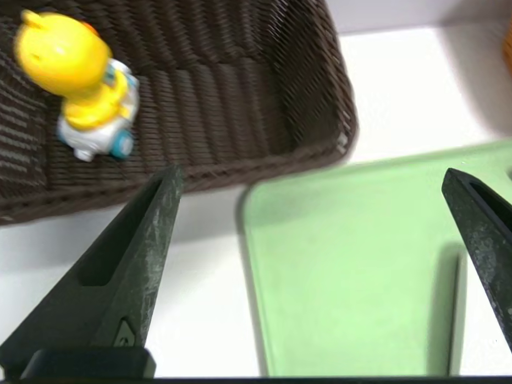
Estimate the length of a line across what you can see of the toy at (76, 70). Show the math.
Physical size ≈ 12.2 cm
Endpoints: (46, 12), (123, 158)
Apparent size = √((123 - 46)² + (158 - 12)²) = 165 px
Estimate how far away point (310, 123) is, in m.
0.310
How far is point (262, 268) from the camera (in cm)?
31.0
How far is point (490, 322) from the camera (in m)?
0.272
